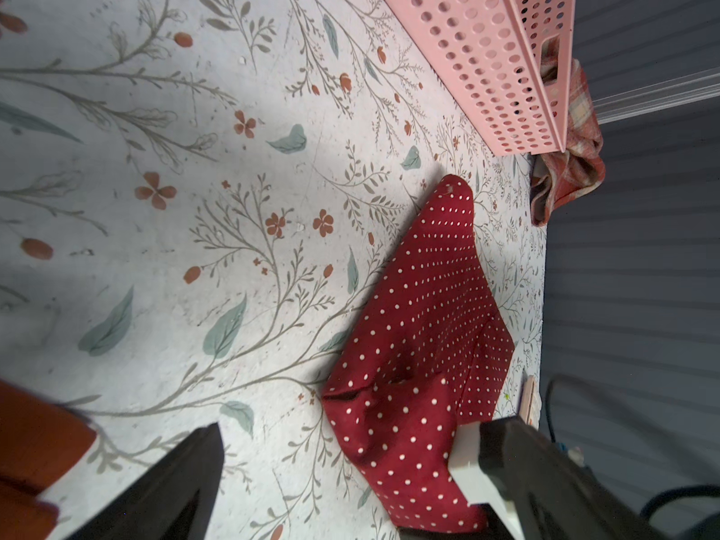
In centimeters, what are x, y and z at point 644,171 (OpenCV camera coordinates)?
(60.0, -19.5, 63.7)

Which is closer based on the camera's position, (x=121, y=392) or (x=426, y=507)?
(x=121, y=392)

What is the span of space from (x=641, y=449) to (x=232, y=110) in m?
0.83

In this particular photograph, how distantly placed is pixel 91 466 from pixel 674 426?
2.728ft

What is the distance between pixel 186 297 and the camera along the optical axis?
0.14 meters

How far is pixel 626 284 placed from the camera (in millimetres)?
632

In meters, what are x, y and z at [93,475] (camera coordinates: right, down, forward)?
(-0.100, 0.072, 0.114)

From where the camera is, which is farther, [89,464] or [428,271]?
[428,271]

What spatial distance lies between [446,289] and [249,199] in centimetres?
21.0

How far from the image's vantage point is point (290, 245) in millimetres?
176

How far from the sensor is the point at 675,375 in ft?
1.85

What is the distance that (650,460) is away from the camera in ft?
1.86

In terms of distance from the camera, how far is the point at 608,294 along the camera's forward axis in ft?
2.12

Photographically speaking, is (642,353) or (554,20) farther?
(642,353)

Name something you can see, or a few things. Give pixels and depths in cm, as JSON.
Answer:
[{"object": "polka-dot skirt", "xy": [423, 317], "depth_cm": 26.3}]

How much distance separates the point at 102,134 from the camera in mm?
113

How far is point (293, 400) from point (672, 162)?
842 mm

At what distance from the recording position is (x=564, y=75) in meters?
0.39
